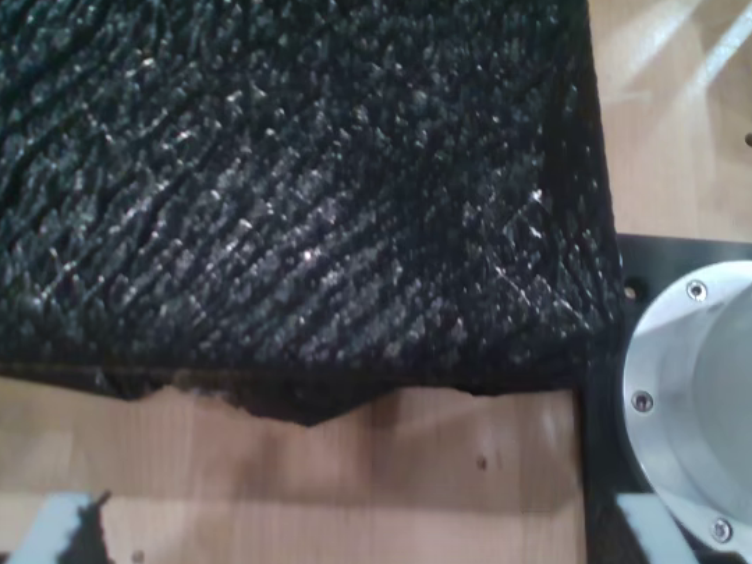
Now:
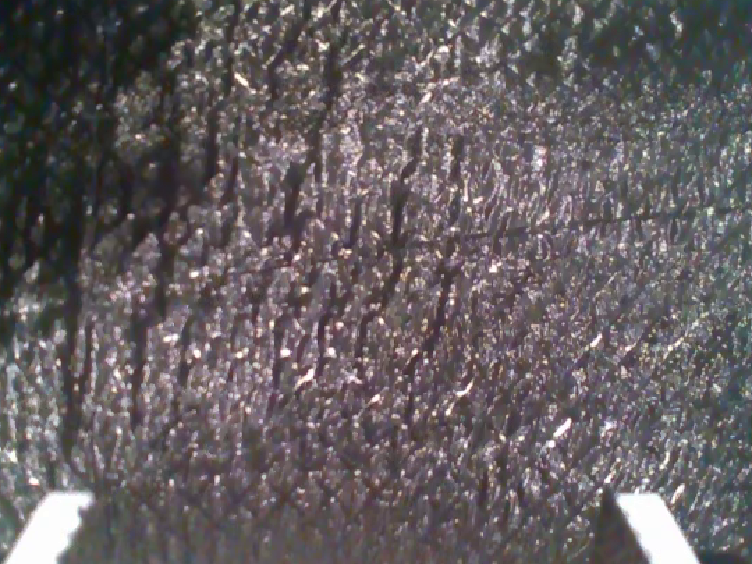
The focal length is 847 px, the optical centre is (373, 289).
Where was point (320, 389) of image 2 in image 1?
out of view
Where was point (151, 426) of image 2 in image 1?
out of view
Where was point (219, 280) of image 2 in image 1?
out of view
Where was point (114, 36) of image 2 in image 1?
out of view
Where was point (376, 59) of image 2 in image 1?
out of view
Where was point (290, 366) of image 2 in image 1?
out of view
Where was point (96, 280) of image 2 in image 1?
out of view
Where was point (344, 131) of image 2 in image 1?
out of view
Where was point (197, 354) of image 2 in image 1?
out of view
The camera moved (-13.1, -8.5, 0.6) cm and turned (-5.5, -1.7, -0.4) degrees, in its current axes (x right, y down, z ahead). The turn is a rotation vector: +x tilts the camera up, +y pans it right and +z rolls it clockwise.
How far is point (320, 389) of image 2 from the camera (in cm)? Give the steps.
Match in image 1: out of view, so can't triangulate
Depth by eye ≈ 22.9 cm
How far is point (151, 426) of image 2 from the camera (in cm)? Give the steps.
Match in image 1: out of view, so can't triangulate
Depth by eye ≈ 22.5 cm
